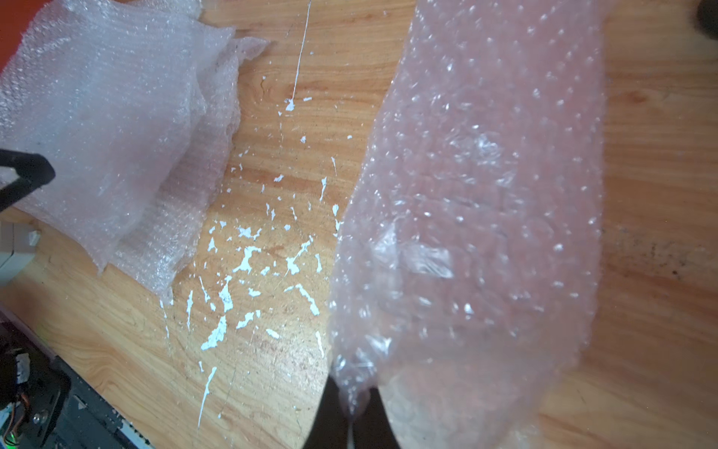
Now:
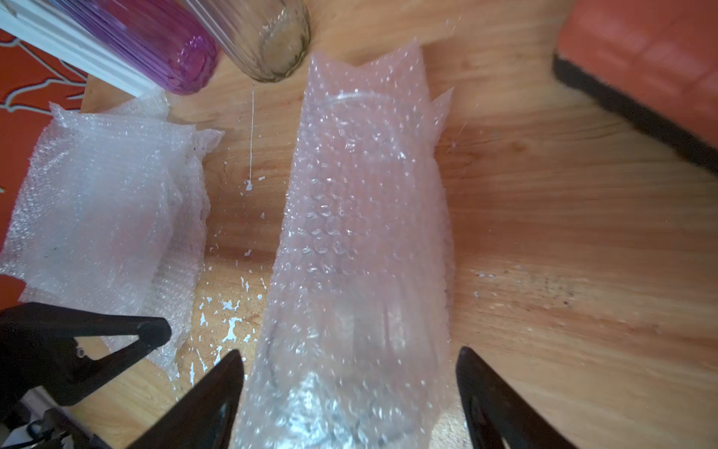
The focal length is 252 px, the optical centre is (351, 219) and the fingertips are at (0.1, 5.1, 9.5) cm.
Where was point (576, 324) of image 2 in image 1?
[685, 297]
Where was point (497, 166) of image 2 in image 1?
[608, 116]
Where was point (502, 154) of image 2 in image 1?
[616, 103]
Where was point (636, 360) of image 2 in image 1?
out of view
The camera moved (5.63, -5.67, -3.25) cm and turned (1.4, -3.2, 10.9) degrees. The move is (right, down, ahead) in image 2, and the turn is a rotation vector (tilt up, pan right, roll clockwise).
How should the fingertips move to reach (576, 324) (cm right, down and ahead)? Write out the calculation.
In image 1: (685, 297)
Lens distortion: small
Without the rotation = (685, 297) rotated by (-1.4, 3.2, -10.9) degrees = (739, 239)
Shift in x = 739 - 576 = 163 px
Pixels from centre = 739 - 351 = 388 px
Depth = (focal length * move right - pixels from centre * move ahead) / shift = (252 * 5.63 - 388 * (-3.25)) / 163 = (1418.76 - (-1261)) / 163 = 2679.76 / 163 = 16.4 cm
Right of the camera: about 14.7 cm
Down from the camera: about 6.4 cm
Offset = (right, down, depth) - fingertips = (14.7, 6.4, 16.4) - (0.1, 5.1, 9.5) = (14.6, 1.3, 6.9) cm
Between the fingers? no
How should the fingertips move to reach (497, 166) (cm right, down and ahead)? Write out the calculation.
In image 1: (608, 116)
Lens distortion: small
Without the rotation = (608, 116) rotated by (-1.4, 3.2, -10.9) degrees = (610, 67)
Shift in x = 610 - 497 = 113 px
Pixels from centre = 610 - 351 = 259 px
Depth = (focal length * move right - pixels from centre * move ahead) / shift = (252 * 5.63 - 259 * (-3.25)) / 113 = (1418.76 - (-841.75)) / 113 = 2260.51 / 113 = 20.0 cm
Right of the camera: about 11.6 cm
Down from the camera: about -3.9 cm
Offset = (right, down, depth) - fingertips = (11.6, -3.9, 20.0) - (0.1, 5.1, 9.5) = (11.5, -9.0, 10.5) cm
Between the fingers? no
